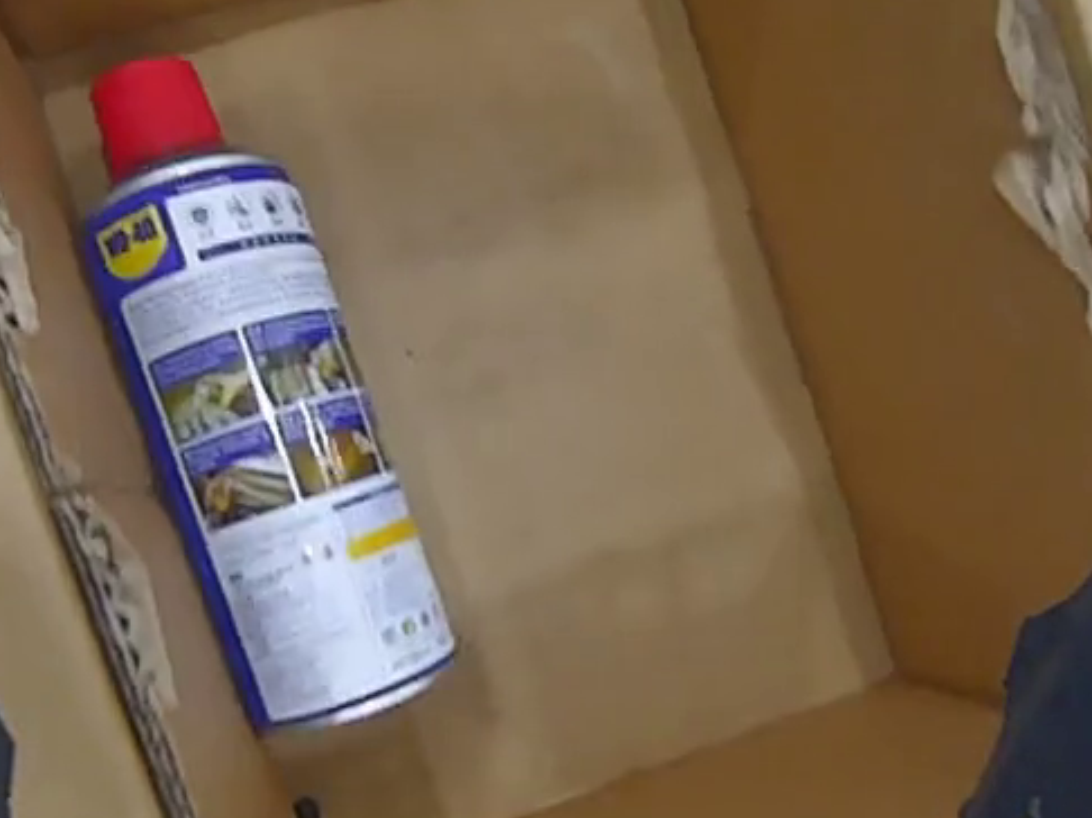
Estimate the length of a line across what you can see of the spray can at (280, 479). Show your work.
True span ≈ 19.5 cm
Opposite edges: (135, 61), (364, 719)
Span in the image = √((364 − 135)² + (719 − 61)²) = 697 px
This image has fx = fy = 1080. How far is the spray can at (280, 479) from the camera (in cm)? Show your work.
Depth = focal length × true span ÷ span in the image = 1080 × 19.5 ÷ 697 = 30.2 cm
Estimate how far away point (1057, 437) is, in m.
0.270
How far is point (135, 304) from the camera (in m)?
0.289
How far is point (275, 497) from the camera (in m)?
0.290
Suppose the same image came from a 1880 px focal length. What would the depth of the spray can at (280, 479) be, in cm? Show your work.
Depth = focal length × true span ÷ span in the image = 1880 × 19.5 ÷ 697 = 52.6 cm
